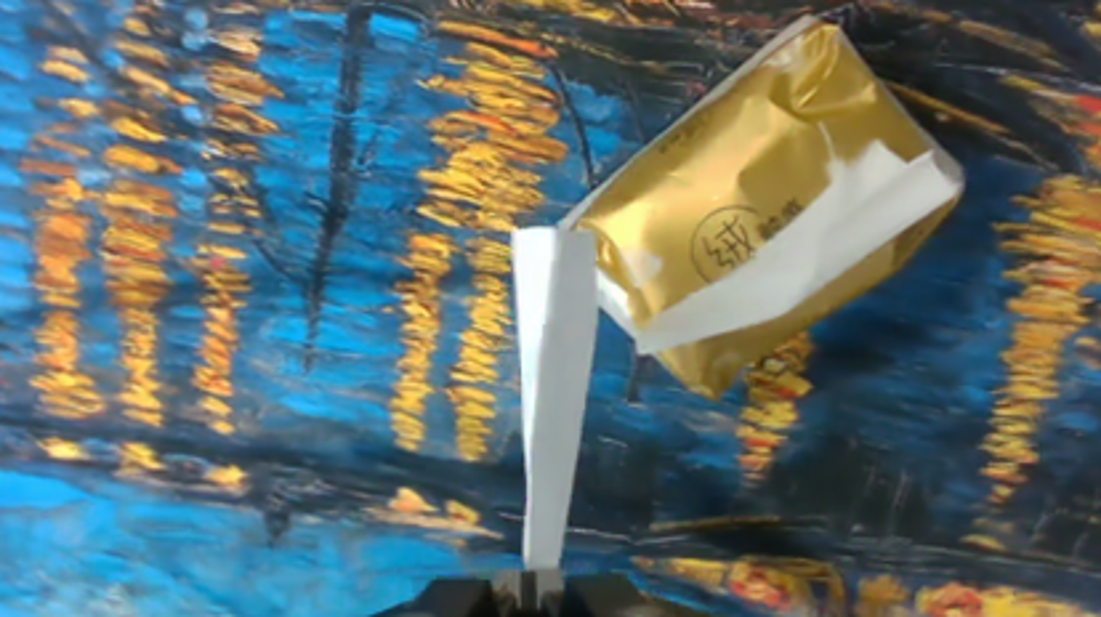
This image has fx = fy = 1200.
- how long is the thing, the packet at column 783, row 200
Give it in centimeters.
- The estimated length of the packet at column 783, row 200 is 13.4 centimeters.
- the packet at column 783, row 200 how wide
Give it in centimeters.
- The span of the packet at column 783, row 200 from edge to edge is 9.3 centimeters.
